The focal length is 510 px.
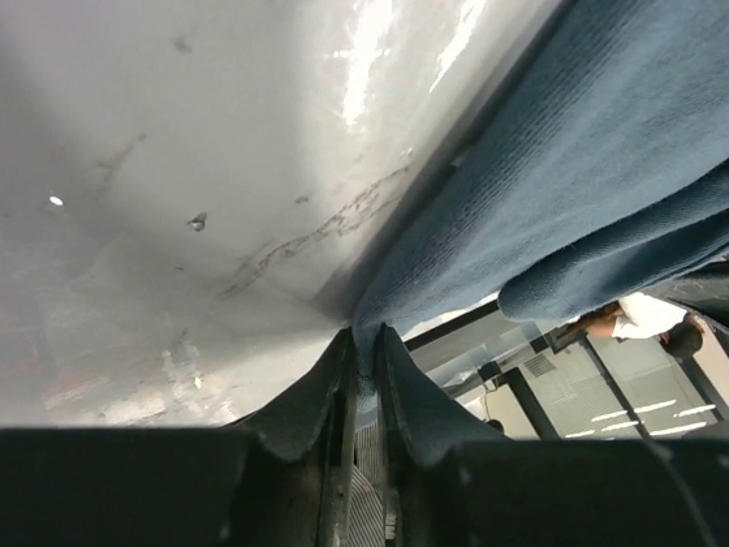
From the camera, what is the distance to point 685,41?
0.233 ft

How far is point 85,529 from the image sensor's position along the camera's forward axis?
0.099ft

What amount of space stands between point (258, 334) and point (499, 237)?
0.061 m

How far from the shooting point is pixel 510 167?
8.2 centimetres

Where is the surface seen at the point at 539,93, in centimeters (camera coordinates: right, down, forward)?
(2.5, -2.5, 7.1)

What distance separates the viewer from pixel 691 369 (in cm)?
362.4

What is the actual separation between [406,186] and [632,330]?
3.316 m

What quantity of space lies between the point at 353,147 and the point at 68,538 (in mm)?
53

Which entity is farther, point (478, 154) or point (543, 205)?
point (543, 205)

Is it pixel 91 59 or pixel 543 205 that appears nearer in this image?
pixel 91 59

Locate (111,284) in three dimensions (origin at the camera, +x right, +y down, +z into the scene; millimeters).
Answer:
(-35, 2, 70)

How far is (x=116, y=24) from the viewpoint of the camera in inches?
1.48

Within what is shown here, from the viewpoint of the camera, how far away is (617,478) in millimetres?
32

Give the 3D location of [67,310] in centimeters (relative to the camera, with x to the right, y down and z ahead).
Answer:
(-4.1, 0.5, 7.1)

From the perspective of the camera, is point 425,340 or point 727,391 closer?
point 425,340

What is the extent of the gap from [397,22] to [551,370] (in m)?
4.522

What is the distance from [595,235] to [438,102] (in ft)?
0.338

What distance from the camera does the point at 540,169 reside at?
0.288 feet

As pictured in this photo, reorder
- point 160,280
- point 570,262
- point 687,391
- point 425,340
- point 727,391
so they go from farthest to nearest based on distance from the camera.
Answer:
point 687,391 → point 727,391 → point 425,340 → point 570,262 → point 160,280

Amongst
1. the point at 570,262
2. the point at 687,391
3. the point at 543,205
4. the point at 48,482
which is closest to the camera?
the point at 48,482

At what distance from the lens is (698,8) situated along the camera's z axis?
0.065 meters

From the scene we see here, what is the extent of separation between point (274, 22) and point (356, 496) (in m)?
1.045

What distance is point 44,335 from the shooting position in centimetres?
7.4
